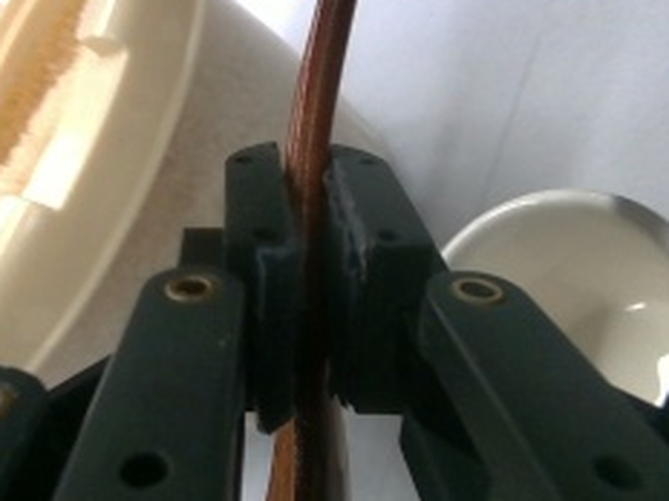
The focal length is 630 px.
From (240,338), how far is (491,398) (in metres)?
0.029

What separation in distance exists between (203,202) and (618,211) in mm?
100

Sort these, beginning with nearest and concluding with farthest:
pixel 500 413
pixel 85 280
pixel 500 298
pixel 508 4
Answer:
1. pixel 500 413
2. pixel 500 298
3. pixel 85 280
4. pixel 508 4

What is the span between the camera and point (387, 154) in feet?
0.942

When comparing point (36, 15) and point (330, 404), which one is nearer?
point (330, 404)

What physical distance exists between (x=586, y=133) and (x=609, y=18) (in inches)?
1.83

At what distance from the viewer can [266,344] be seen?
0.088 m

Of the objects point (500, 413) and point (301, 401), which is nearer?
point (500, 413)

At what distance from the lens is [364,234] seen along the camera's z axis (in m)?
0.090

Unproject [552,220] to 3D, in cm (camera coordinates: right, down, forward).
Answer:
(4.9, -0.7, 15.0)

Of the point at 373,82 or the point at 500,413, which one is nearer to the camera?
the point at 500,413

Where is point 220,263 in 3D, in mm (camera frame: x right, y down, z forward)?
(-18, 2, 97)

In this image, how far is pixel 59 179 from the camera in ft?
0.462

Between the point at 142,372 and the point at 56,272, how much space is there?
0.088m

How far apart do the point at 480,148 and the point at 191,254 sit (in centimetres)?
18.0

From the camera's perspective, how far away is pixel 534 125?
24.2cm

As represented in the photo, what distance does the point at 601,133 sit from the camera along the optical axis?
224 millimetres

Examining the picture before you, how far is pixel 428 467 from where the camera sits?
0.276 feet

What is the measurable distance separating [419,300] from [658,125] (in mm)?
158

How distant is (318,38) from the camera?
108mm

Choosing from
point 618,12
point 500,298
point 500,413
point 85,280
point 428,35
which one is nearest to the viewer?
point 500,413

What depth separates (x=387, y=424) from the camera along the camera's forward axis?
23.6 cm

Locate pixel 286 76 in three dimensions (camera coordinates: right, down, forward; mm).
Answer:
(-16, -58, 210)
